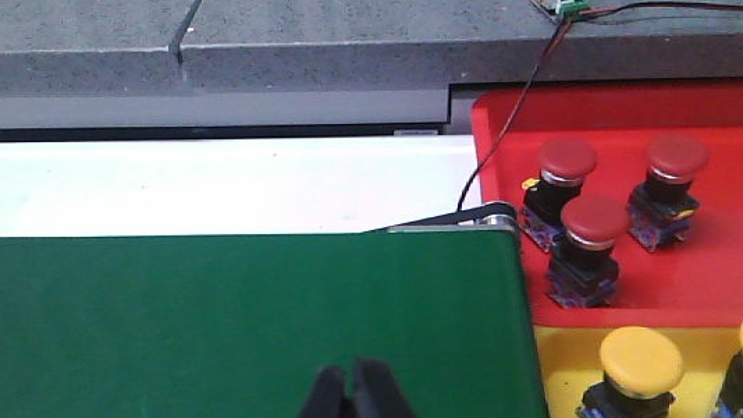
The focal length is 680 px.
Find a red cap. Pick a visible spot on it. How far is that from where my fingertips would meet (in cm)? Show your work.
Where the fingertips would meet: at (357, 417), depth ≈ 11.7 cm
Red cap: at (566, 156), depth ≈ 44.1 cm
Ahead = object depth - fingertip depth = 44.1 - 11.7 = 32.4 cm
Right of the fingertips ≈ 13.7 cm
Down from the fingertips ≈ -8.0 cm
Total distance = sqrt(ahead^2 + right^2 + down^2) = sqrt(32.4^2 + 13.7^2 + (-8.0)^2) = 36.1 cm
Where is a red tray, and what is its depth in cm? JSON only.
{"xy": [731, 271], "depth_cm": 45.8}
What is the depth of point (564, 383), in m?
0.407
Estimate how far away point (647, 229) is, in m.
0.468
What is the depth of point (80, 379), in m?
0.356
